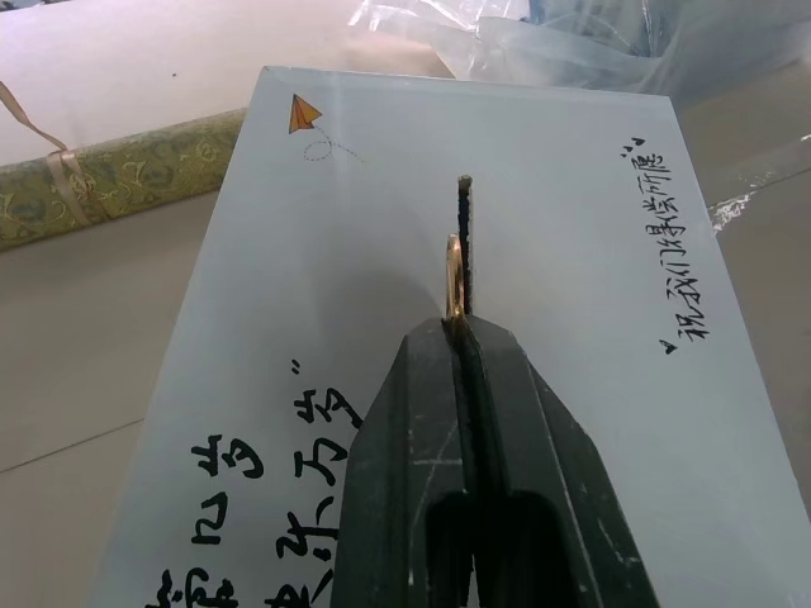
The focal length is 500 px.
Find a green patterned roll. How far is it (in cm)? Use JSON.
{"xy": [115, 190], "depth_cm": 29.0}
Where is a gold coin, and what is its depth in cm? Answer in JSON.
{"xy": [453, 271], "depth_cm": 11.1}
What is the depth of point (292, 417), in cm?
10.4
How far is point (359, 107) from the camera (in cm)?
15.1
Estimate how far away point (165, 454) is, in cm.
9.7
